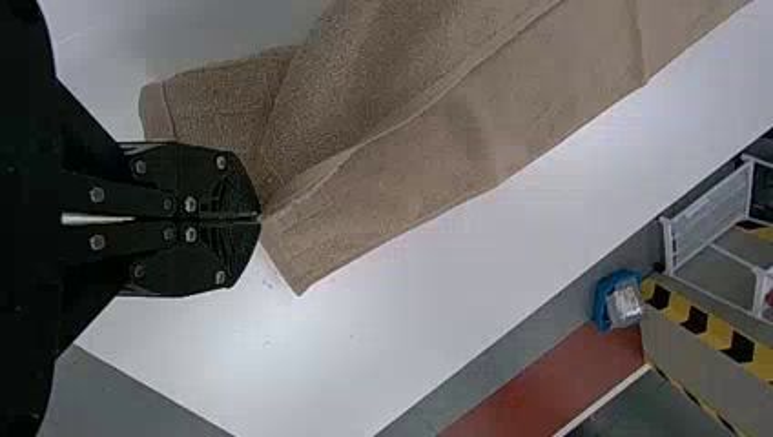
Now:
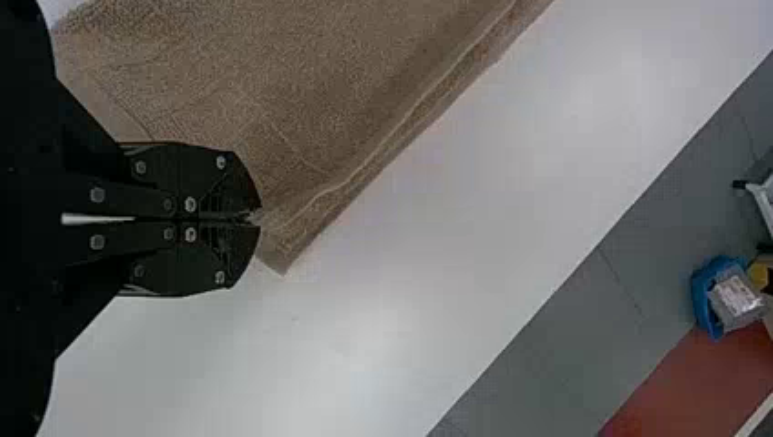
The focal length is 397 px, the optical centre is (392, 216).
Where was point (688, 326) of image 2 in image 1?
[583, 321]
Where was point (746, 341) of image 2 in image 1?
[624, 337]
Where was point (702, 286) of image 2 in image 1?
[604, 291]
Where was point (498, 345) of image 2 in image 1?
[465, 361]
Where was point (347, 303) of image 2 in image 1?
[380, 331]
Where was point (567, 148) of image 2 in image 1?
[542, 245]
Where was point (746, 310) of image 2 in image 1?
[630, 315]
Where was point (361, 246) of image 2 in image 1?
[399, 297]
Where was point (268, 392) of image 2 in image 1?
[317, 381]
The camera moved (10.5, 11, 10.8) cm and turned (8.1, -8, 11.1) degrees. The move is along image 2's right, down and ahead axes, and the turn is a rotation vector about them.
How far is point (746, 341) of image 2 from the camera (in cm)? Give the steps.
Match in image 1: (624, 337)
Lens distortion: small
Corrected for the turn = (624, 337) rotated by (-8.1, 8, -11.1) degrees = (749, 356)
Shift in y = 356 - 341 = 15 px
Pixels from centre = 356 - 216 = 140 px
Depth = (focal length * move down - pixels from centre * move ahead) / shift = (397 * 11 - 140 * 10.8) / 15 = (4367 - 1512) / 15 = 2855 / 15 = 190.3 cm
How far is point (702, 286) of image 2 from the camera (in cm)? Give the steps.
Match in image 1: (604, 291)
Lens distortion: small
Corrected for the turn = (604, 291) rotated by (-8.1, 8, -11.1) degrees = (708, 307)
Shift in y = 307 - 286 = 21 px
Pixels from centre = 307 - 216 = 91 px
Depth = (focal length * move down - pixels from centre * move ahead) / shift = (397 * 11 - 91 * 10.8) / 21 = (4367 - 982.8) / 21 = 3384.2 / 21 = 161.2 cm
